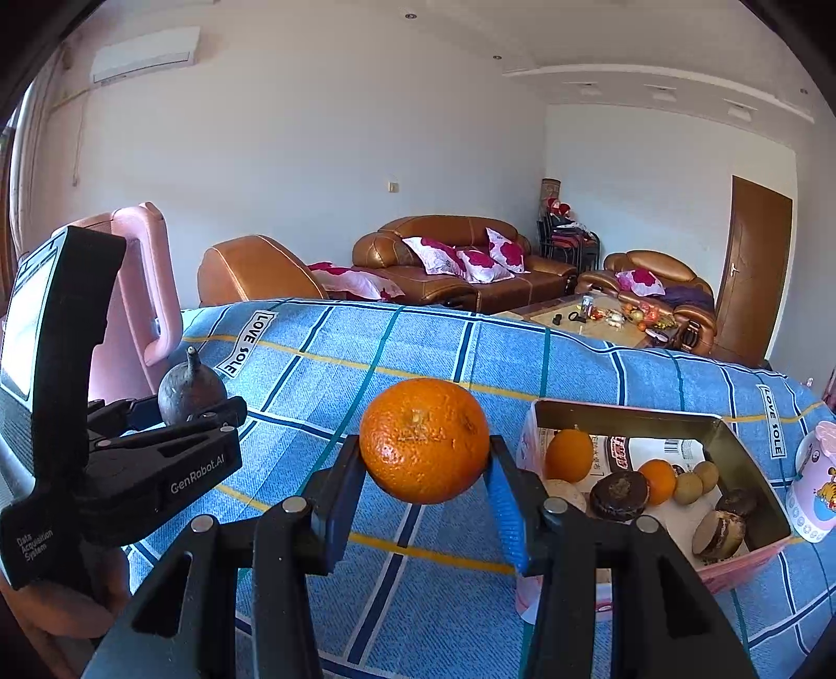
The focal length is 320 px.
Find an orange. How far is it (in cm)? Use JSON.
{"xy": [425, 444], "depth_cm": 9.6}
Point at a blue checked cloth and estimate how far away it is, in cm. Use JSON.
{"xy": [425, 609], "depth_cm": 12.5}
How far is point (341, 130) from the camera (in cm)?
194.8
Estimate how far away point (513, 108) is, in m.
2.90
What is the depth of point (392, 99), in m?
2.06
